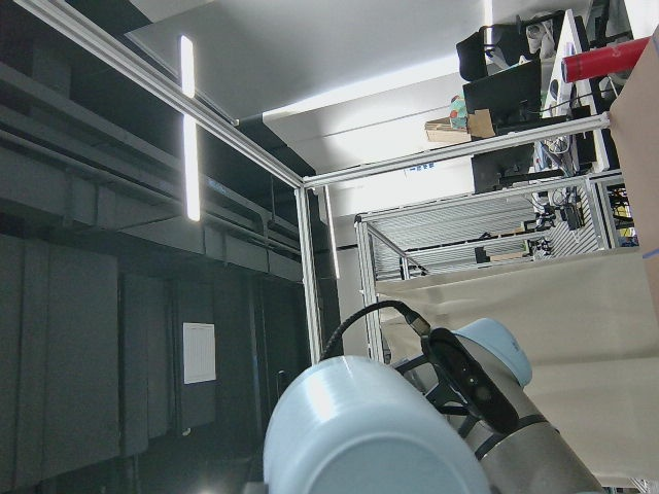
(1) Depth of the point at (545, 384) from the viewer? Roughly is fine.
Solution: 1.8 m
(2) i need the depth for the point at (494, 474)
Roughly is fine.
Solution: 0.3 m
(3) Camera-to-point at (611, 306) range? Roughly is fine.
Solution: 1.7 m
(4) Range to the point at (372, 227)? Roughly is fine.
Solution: 2.3 m
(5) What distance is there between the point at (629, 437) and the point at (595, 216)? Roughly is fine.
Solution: 0.8 m
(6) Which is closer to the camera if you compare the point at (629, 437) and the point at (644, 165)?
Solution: the point at (644, 165)
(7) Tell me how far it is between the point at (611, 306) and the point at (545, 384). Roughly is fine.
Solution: 0.4 m
